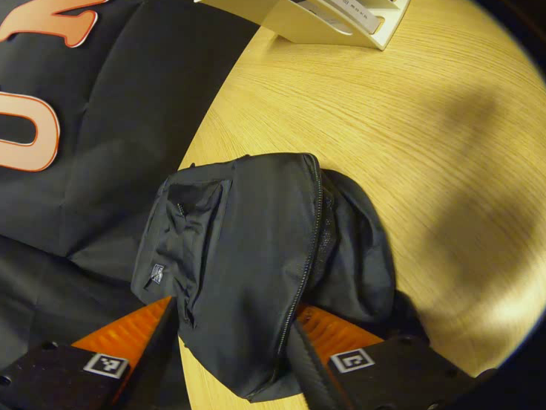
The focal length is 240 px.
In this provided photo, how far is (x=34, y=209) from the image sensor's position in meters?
0.541

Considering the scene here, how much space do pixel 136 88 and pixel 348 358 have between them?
0.680m

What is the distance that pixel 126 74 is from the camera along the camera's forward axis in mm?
426

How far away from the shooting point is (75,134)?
18.41 inches

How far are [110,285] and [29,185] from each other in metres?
0.565

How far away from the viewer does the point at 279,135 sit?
0.311 metres

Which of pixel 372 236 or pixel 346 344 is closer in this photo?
pixel 346 344

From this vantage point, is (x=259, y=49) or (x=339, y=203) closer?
(x=339, y=203)

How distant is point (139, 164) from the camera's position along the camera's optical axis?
0.641m

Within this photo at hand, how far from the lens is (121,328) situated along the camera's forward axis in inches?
3.33

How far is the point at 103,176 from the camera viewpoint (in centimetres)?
61.0

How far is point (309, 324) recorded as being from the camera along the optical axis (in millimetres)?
112

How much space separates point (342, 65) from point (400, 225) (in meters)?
0.216

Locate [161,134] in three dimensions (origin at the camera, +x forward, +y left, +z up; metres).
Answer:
(0.603, 0.314, 0.238)

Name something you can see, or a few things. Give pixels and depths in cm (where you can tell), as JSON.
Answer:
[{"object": "pale slotted rack", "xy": [334, 15]}, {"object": "schoolbag", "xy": [257, 264]}, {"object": "wooden table", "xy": [412, 154], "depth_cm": 15.7}]

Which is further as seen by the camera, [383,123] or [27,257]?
[27,257]

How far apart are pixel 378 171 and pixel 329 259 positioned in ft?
0.306

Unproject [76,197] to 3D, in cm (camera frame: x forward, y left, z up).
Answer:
(60.8, 66.8, 2.8)
